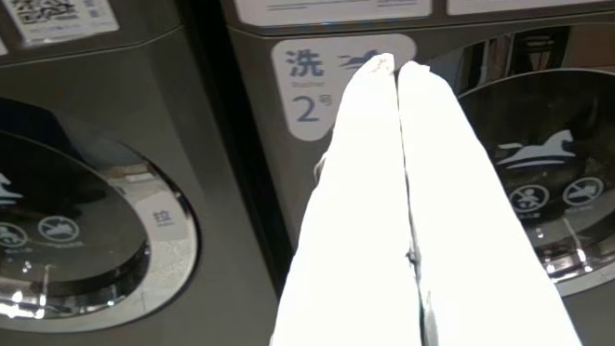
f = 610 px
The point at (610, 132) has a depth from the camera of 0.733 m.
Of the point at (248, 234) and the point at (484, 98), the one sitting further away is the point at (248, 234).
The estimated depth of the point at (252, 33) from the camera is 0.630 m.
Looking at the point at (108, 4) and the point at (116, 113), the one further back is the point at (116, 113).
